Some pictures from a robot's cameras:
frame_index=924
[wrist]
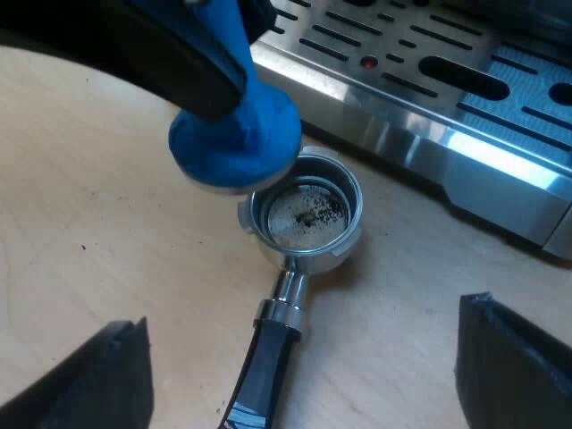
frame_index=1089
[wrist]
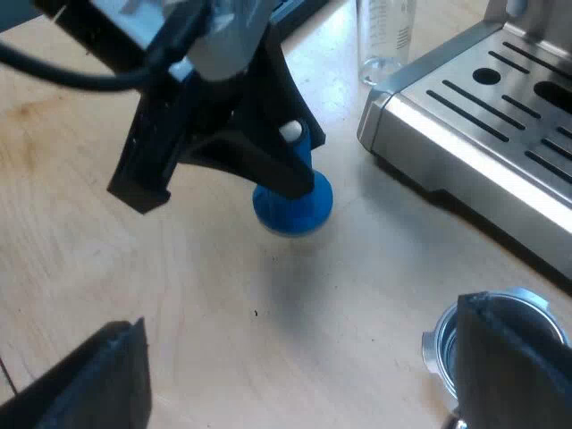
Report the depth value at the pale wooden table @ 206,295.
35.2 cm.
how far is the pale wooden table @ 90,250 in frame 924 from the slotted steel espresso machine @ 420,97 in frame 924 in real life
22.2 cm.
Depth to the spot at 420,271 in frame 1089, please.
35.1 cm.
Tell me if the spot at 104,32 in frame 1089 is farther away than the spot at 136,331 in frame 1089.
Yes.
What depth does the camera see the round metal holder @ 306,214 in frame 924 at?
29.6 cm.
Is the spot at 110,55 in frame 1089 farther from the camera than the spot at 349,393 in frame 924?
No.
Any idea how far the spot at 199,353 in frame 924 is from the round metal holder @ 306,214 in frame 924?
9.8 cm.
